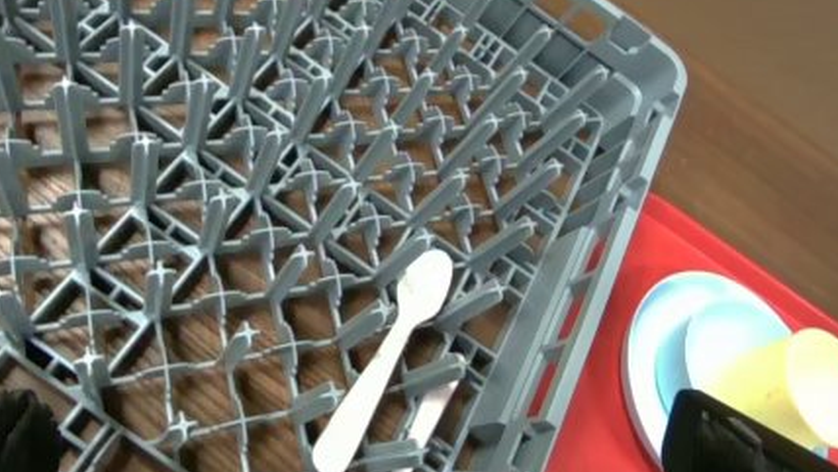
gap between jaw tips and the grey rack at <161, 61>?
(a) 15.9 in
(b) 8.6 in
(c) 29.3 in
(a)
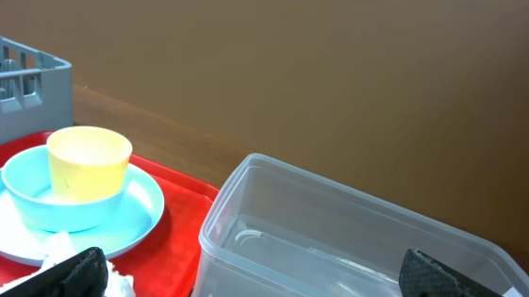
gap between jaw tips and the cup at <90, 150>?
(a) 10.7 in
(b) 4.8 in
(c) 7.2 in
(a)
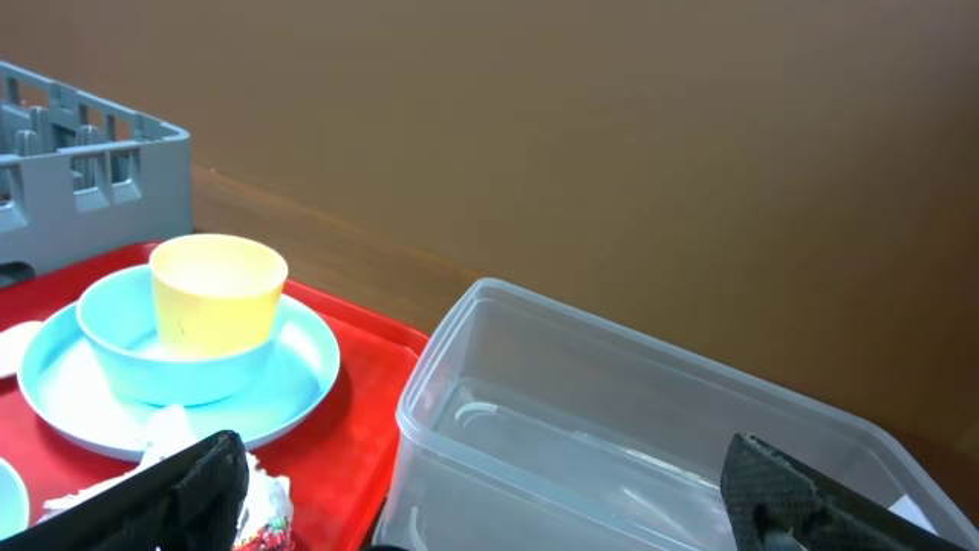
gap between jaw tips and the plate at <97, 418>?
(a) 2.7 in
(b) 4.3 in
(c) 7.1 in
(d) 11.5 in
(d)
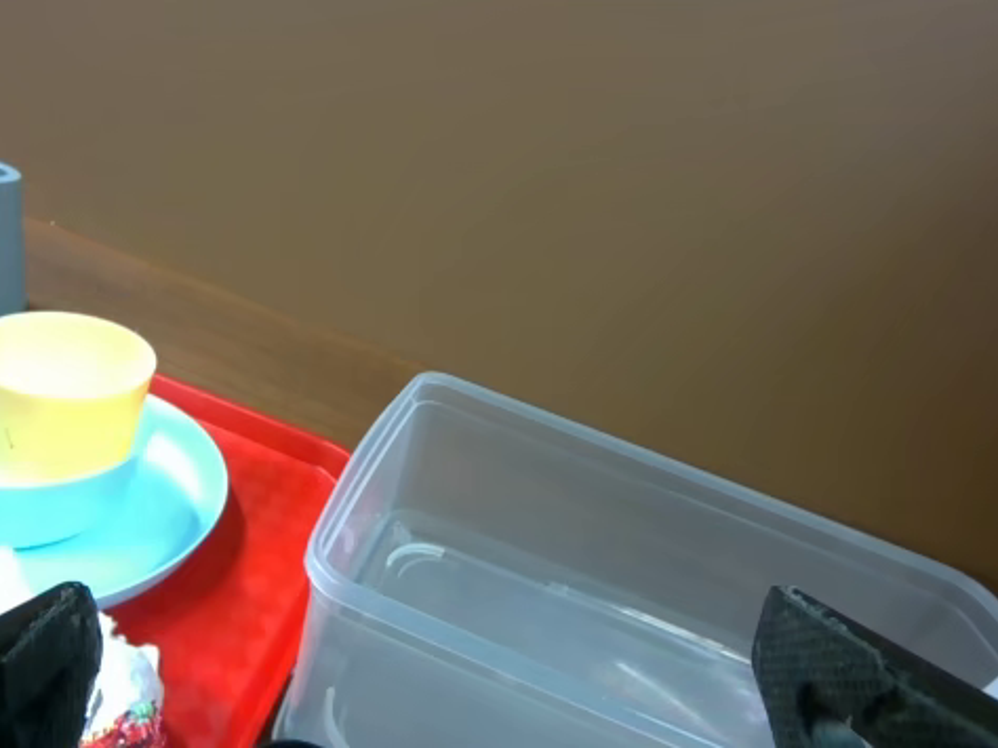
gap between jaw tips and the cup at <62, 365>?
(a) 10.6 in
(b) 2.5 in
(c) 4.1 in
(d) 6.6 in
(a)
